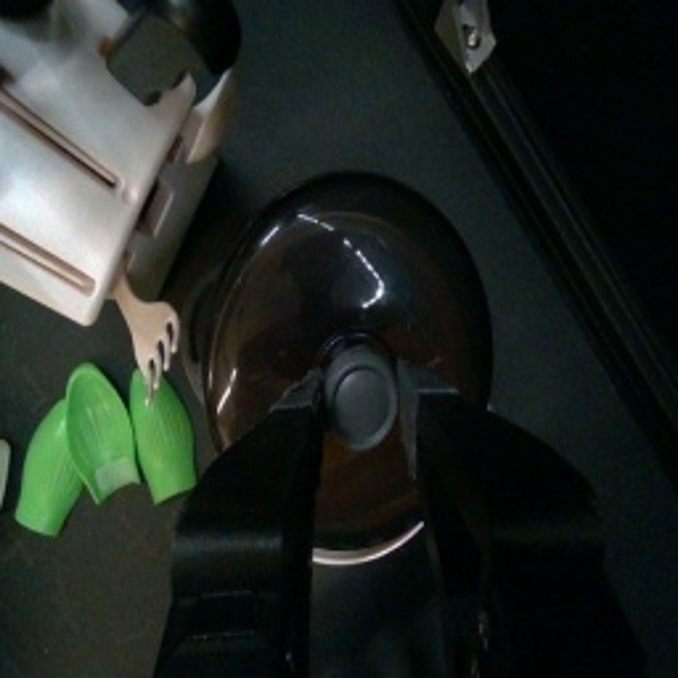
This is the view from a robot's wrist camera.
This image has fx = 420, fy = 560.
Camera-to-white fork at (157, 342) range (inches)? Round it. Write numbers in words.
six inches

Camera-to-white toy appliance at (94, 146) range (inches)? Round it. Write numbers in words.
five inches

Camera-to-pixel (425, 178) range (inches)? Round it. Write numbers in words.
nine inches

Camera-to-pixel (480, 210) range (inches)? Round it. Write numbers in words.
nine inches

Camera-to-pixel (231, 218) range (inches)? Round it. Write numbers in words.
nine inches

